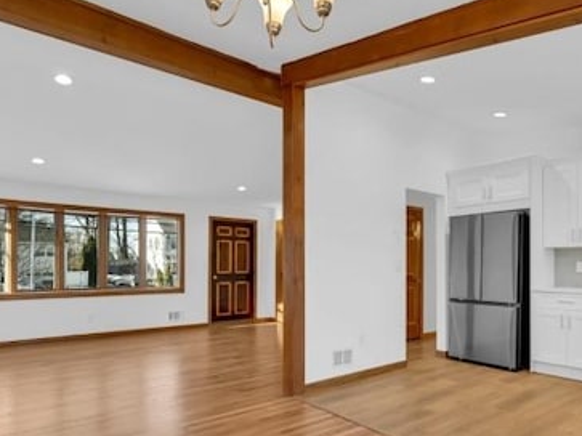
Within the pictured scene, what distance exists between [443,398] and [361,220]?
75.7 inches

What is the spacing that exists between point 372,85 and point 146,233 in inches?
218

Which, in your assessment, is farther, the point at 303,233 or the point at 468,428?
the point at 303,233

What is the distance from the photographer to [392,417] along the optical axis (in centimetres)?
348

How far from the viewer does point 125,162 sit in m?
6.86

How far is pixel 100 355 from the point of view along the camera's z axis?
6.37 metres

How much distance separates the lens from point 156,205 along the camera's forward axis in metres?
8.94

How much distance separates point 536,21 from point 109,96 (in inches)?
156

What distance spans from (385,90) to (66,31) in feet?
9.74

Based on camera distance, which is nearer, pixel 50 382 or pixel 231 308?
pixel 50 382

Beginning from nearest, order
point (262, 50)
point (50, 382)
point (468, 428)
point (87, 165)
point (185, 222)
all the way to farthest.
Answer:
point (468, 428) → point (262, 50) → point (50, 382) → point (87, 165) → point (185, 222)

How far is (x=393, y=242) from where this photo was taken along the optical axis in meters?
5.18

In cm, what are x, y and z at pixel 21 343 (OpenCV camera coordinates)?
(-409, 195, 726)

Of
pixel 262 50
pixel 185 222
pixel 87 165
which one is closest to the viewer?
pixel 262 50

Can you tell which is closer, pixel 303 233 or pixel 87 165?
pixel 303 233

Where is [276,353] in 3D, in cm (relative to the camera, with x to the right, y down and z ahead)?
(-19, 188, 631)

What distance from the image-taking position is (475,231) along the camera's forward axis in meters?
5.48

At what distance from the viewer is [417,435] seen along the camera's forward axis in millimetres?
3105

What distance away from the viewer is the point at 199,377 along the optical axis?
4952 mm

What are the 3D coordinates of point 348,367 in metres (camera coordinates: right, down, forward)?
(0.59, 1.53, 4.59)

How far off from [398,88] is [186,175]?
3940mm

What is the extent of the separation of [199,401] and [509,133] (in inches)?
203

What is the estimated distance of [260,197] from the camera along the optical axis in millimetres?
9499
